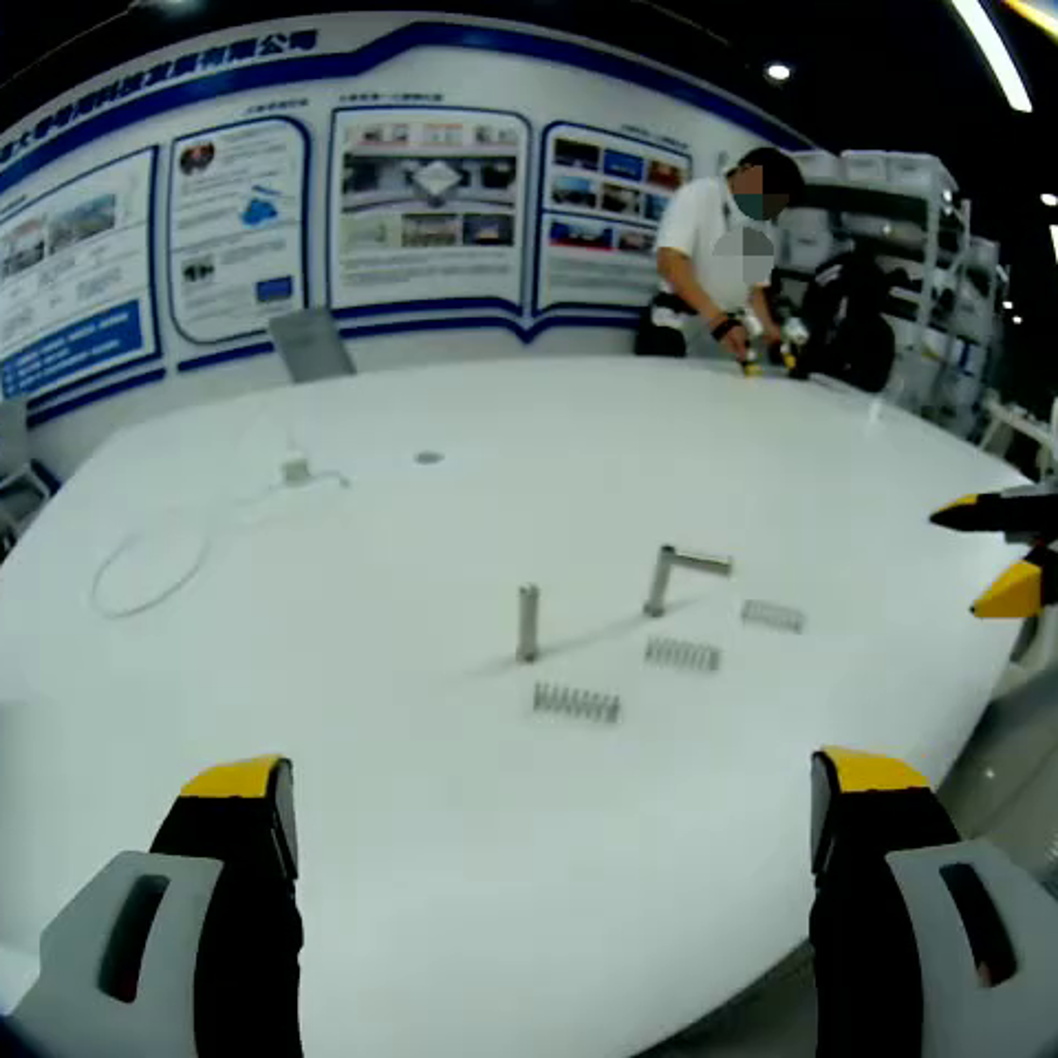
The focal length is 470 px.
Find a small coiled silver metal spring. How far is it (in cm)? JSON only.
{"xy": [574, 704], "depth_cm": 27.5}
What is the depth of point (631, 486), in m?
0.536
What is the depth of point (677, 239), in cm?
124.0
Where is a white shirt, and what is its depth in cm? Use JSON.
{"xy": [732, 247], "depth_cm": 126.1}
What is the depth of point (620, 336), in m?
2.501
